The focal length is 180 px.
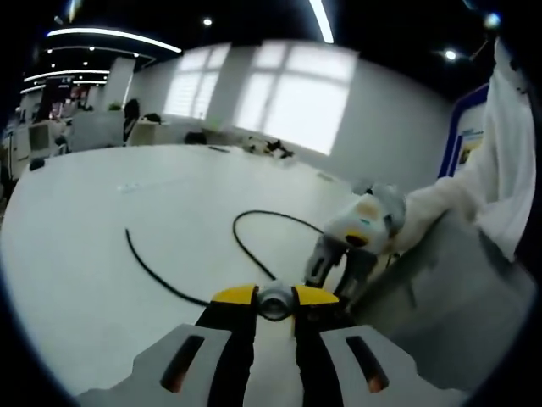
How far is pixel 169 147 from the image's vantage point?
0.948 meters

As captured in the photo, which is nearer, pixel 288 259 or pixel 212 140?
pixel 288 259

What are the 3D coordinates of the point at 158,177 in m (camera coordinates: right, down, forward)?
(-0.379, -0.093, 0.503)

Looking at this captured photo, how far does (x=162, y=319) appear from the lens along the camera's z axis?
14.9 centimetres

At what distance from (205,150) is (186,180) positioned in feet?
2.214

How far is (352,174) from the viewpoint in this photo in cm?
208.4

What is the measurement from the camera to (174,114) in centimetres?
286.3

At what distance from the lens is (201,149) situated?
1138mm

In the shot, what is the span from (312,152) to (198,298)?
88.54 inches

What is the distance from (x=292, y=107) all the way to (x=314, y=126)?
15.94 inches

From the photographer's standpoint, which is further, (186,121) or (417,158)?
(186,121)

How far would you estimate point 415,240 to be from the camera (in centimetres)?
22.4

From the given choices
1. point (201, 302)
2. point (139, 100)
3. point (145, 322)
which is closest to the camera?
point (145, 322)

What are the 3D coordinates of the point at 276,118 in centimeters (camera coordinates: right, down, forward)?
(4.2, -119.2, 225.2)

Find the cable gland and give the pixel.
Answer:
(276, 303)

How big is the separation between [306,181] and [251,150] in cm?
68.0

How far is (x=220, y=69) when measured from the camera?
7.586 feet

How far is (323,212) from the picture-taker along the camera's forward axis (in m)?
0.673
